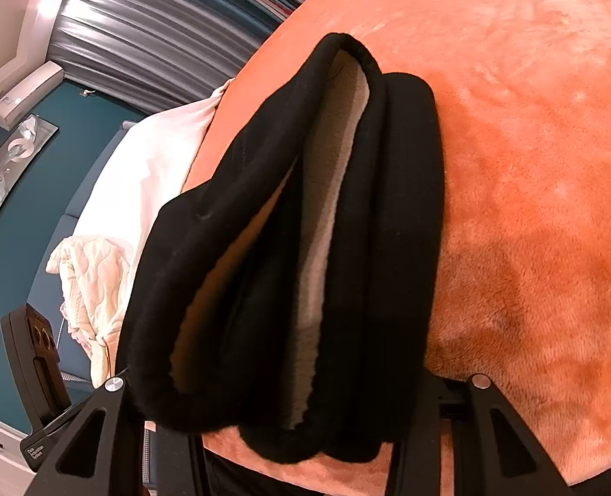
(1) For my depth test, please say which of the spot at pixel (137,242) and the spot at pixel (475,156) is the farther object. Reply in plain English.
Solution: Ranking the spot at pixel (137,242) and the spot at pixel (475,156) by depth, the farther comes out as the spot at pixel (137,242).
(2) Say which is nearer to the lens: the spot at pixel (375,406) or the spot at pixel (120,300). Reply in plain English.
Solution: Of the spot at pixel (375,406) and the spot at pixel (120,300), the shallower in depth is the spot at pixel (375,406).
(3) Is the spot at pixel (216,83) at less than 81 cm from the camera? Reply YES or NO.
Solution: NO.
